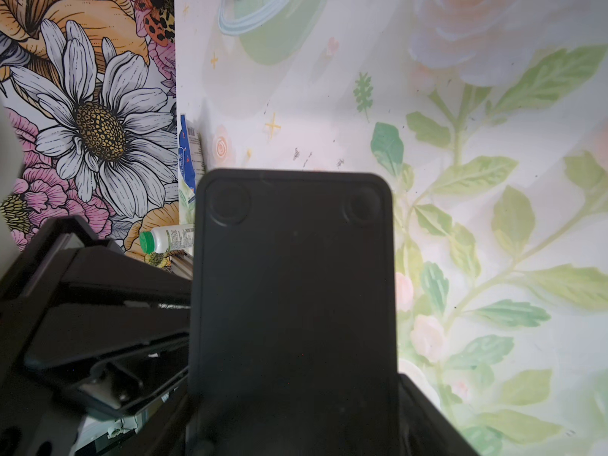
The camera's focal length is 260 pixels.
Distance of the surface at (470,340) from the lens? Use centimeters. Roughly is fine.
About 23 cm.
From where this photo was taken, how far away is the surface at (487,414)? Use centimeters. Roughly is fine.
About 23 cm.
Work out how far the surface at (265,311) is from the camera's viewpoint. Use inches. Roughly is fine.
About 3 in.
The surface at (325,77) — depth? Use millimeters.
About 302 mm.
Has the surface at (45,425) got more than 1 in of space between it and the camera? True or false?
True.
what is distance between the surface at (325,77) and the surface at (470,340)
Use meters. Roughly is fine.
About 0.29 m.
